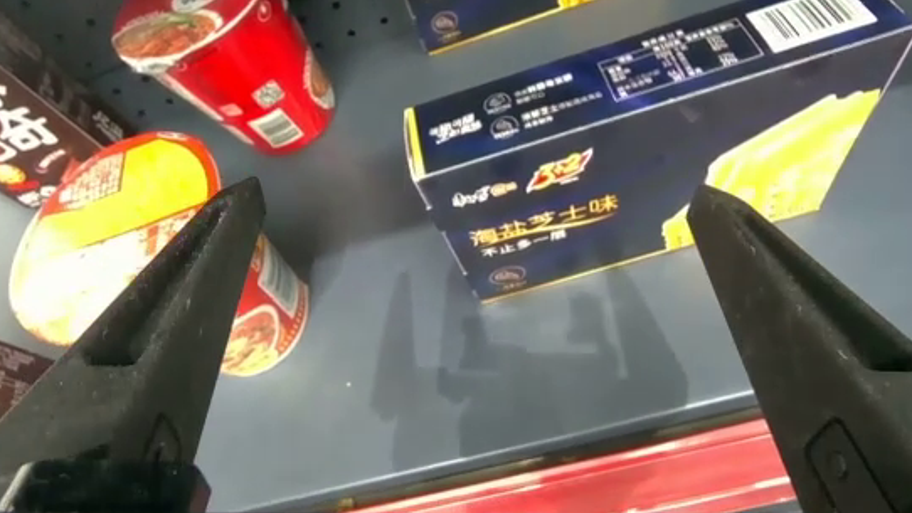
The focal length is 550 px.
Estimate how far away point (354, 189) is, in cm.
33.4
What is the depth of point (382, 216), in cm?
31.9
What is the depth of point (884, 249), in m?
0.24
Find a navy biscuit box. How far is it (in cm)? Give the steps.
Position in the image: (653, 123)
Edges: (431, 218), (900, 65)
Span in the image = sqrt((900 - 431)**2 + (218 - 65)**2) = 493 px
Physical span ~ 16.6 cm
Depth = focal length * physical span / span in the image = 550 * 16.6 / 493 = 18.5 cm
